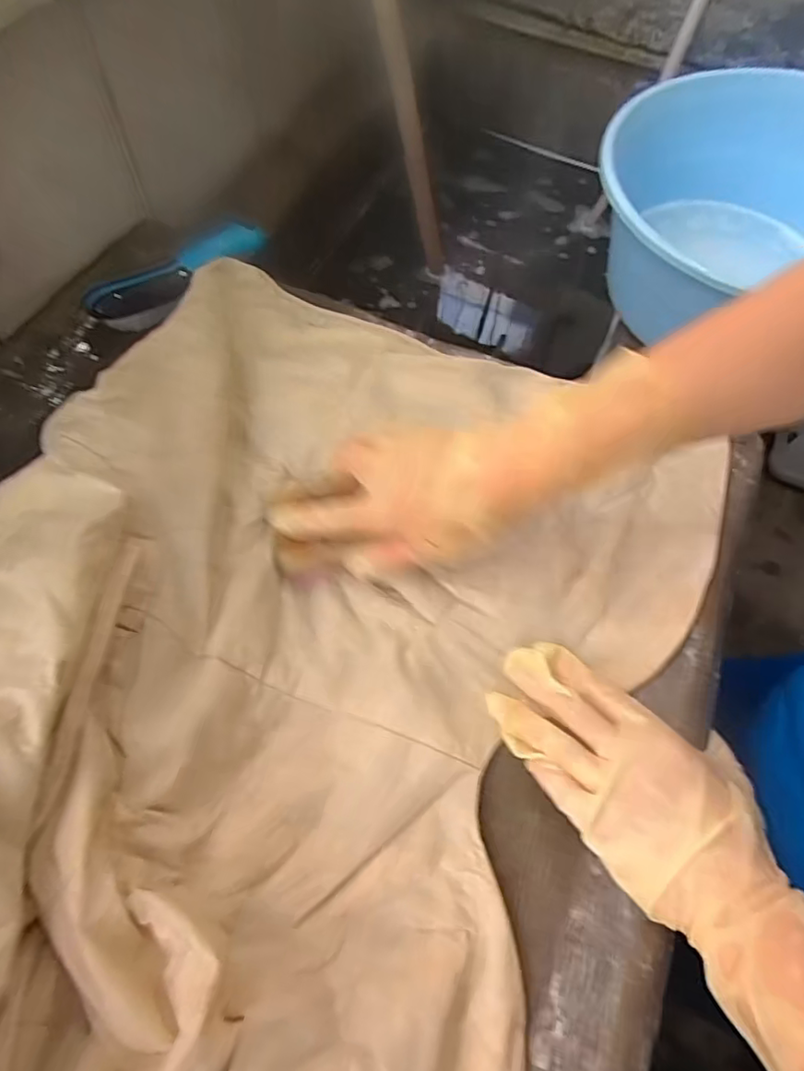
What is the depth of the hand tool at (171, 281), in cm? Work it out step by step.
Opposite edges: (93, 319), (265, 234)
Real size across the line of sight ≈ 16.9 cm
Size in pixels = √((265 − 93)² + (319 − 234)²) = 192 px
Focal length ≈ 560 px
Distance = focal length × real size / size in pixels = 560 × 16.9 / 192 = 49.3 cm
